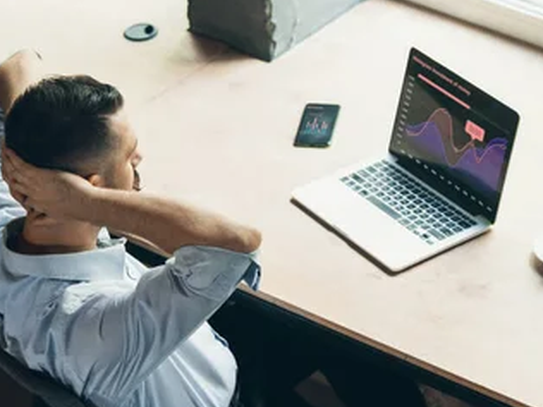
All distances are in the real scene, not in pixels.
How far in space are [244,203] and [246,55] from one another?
26.2 inches

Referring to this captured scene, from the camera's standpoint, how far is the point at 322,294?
10.2 ft

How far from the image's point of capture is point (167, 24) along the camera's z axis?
4.07m

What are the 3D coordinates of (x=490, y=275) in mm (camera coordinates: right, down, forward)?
(414, 137, 3121)

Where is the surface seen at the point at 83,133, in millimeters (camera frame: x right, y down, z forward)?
(-305, -114, 2699)

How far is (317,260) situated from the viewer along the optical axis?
10.5 ft

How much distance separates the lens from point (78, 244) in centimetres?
279

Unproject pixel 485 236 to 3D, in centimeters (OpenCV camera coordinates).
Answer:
(42, 6, 323)

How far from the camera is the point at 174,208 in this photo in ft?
8.85

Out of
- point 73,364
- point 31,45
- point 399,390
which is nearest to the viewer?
point 73,364

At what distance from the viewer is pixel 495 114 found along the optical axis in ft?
10.4

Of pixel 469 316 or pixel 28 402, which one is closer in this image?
pixel 469 316

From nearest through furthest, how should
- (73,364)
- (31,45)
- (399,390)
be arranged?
(73,364) < (399,390) < (31,45)

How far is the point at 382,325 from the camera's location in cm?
301

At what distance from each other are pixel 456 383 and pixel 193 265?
1.80 ft

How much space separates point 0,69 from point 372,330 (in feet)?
2.82

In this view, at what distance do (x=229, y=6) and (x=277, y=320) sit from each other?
3.44 ft

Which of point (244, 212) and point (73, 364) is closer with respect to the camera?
point (73, 364)

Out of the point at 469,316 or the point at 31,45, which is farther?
the point at 31,45

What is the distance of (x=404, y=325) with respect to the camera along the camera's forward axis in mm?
3004

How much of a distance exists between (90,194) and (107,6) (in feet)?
5.18

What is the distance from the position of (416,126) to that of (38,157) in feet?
3.16

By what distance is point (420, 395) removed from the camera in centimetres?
321
